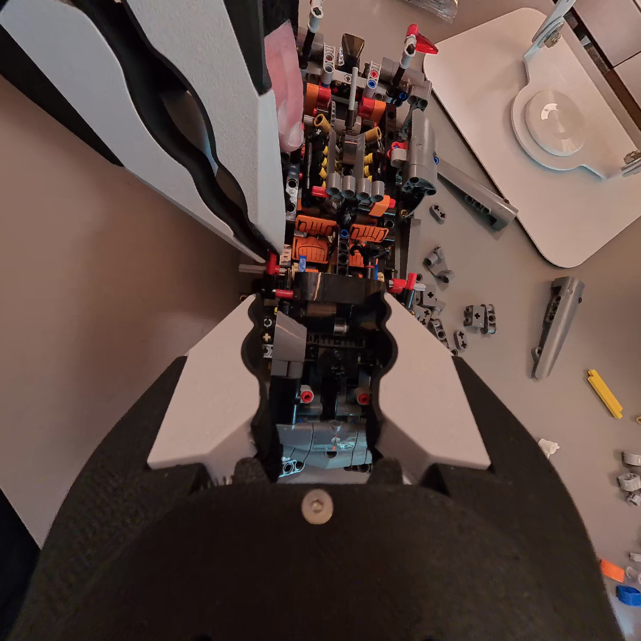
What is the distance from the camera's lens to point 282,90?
110 mm

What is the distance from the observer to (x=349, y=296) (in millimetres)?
146

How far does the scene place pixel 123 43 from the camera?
0.081 meters

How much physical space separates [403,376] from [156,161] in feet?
0.380

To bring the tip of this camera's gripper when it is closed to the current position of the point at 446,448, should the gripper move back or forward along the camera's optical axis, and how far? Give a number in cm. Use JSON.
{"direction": "back", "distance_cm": 8.9}

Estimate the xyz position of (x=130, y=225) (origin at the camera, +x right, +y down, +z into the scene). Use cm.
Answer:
(-12.1, -6.1, 17.1)

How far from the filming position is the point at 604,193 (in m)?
0.248

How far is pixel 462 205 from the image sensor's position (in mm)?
222

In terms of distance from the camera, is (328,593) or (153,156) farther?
(153,156)

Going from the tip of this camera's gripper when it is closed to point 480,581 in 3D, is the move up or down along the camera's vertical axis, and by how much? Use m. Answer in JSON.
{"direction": "down", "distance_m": 0.055}

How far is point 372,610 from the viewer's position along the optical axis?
38 millimetres

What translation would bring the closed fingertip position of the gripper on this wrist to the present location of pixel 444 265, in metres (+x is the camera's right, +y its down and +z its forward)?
(0.095, -0.028, 0.056)

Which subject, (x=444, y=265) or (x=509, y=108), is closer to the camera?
(x=444, y=265)

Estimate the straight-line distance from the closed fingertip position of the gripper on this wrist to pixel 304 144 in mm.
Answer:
90

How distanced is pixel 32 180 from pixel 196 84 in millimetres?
160

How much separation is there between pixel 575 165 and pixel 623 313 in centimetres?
13.8

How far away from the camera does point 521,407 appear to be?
0.206m

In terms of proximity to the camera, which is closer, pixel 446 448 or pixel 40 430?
pixel 446 448

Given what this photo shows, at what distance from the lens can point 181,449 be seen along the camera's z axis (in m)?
0.062

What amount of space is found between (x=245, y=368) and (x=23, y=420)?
0.518ft

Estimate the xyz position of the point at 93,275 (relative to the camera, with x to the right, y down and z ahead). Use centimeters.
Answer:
(-13.8, -2.7, 16.4)

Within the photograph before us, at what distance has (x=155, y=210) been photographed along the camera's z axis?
176 millimetres

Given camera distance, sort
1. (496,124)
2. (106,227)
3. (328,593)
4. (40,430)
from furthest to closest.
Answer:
(496,124) > (106,227) > (40,430) > (328,593)

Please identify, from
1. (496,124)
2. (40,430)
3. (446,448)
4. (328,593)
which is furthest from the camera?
(496,124)

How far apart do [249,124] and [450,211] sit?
0.184m

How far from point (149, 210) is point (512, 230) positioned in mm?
278

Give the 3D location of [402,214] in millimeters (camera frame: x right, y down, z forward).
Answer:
(55, -71, 180)
